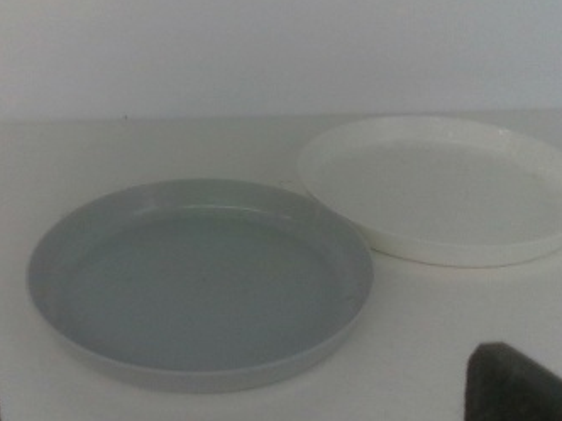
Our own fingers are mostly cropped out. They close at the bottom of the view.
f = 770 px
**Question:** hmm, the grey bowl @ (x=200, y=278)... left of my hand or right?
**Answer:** left

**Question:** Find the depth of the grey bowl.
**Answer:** 44.3 cm

